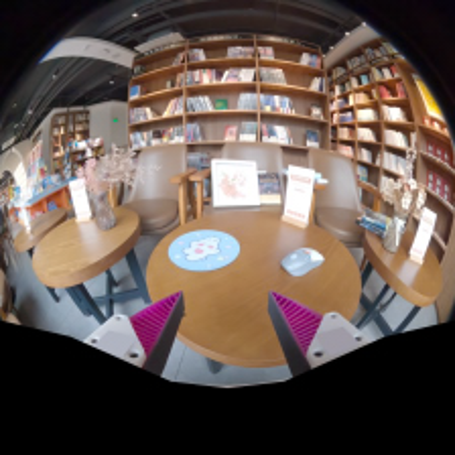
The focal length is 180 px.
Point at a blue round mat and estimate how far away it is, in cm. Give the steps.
Location: (204, 248)
Edge pixels: (169, 250), (238, 250)
Apparent span = 238 − 169 = 69 px
Real span ≈ 19.6 cm
Distance from the camera = focal length × real span / apparent span = 180 × 19.6 / 69 = 51.1 cm
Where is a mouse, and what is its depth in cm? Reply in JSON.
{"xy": [301, 261], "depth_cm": 40.1}
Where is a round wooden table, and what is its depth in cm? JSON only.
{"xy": [228, 305], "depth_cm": 32.6}
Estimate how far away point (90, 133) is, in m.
4.00
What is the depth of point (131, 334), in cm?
7.6
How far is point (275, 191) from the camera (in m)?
1.11
